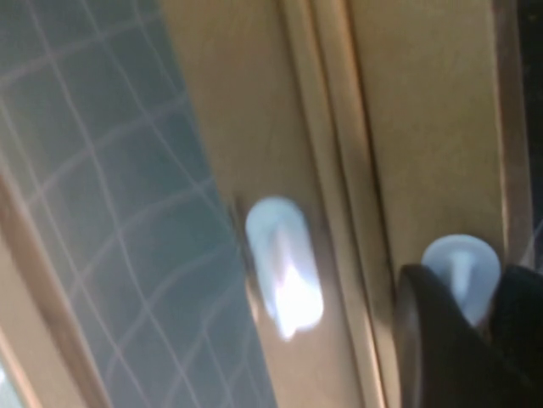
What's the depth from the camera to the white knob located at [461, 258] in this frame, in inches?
4.3
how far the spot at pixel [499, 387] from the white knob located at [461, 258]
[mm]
48
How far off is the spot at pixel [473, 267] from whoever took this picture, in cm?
10.8
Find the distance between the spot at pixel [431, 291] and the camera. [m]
0.100
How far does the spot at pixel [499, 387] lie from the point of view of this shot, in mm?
64
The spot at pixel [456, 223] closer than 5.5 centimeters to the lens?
no
